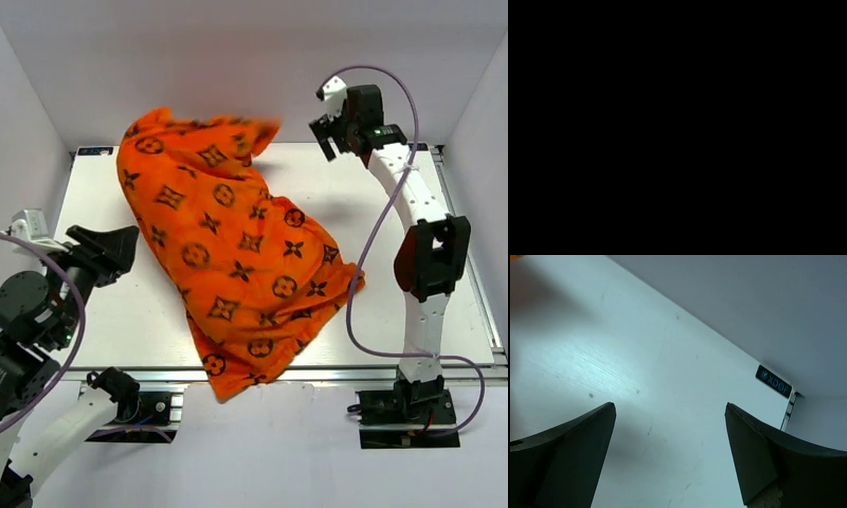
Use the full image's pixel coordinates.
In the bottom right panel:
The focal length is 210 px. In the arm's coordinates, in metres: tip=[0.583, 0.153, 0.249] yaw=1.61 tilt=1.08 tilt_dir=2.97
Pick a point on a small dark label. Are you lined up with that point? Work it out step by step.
Small dark label: at (772, 382)
Going straight down, the gripper lands at: (627, 412)
Offset right in the image ≈ 0.324 m
Offset up in the image ≈ 0.073 m
Image right, in the arm's axes = (cos(yaw), sin(yaw)) = (cos(1.61), sin(1.61)) = (-0.039, 0.999)
Image up, in the arm's axes = (-sin(yaw), cos(yaw)) = (-0.999, -0.039)
Move = offset right × image right + offset up × image up = 0.324 × (-0.039, 0.999) + 0.073 × (-0.999, -0.039) = (-0.086, 0.321) m
Target = tip + move = (0.583, 0.153) + (-0.086, 0.321) = (0.497, 0.474) m
Length of the move = √((-0.086)² + 0.321²) = 0.332 m
Lined up (within 0.02 m)? 0.332 ≥ 0.02, so no
